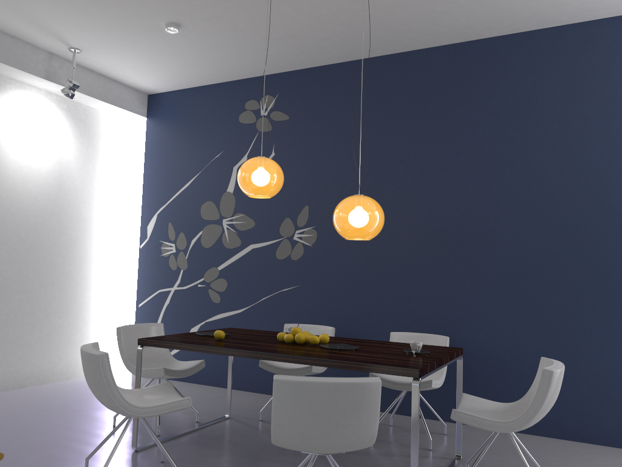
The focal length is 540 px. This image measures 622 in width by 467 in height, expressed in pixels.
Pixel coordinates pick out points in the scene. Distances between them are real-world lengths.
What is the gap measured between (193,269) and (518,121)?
382 centimetres

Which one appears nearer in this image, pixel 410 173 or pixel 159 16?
pixel 159 16

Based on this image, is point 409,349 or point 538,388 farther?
point 409,349

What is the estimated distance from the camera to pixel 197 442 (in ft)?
13.2

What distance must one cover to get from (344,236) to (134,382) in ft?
12.2

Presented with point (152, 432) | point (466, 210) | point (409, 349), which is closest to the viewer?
point (152, 432)

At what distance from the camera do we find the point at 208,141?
6.36 m

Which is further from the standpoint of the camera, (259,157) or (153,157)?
(153,157)

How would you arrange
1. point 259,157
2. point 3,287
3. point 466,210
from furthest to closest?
point 3,287 > point 466,210 > point 259,157

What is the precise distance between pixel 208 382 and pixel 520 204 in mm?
3800

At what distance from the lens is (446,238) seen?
16.3 feet

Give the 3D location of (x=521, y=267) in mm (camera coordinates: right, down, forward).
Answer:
(1819, 297, 4656)

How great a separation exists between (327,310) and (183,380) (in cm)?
203

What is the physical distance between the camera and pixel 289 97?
19.3 feet

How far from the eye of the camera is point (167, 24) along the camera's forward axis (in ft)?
16.0

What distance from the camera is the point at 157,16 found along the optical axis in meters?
4.74

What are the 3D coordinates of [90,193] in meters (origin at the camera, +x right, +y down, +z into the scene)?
(-2.64, -0.47, 6.43)

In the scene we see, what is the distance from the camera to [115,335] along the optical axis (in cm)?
675

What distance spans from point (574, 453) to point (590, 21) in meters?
3.51

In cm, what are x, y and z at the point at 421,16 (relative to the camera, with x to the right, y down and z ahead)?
(94, -185, 459)

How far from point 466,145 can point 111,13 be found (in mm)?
3384

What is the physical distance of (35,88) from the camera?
5.80m

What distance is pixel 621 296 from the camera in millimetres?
4298
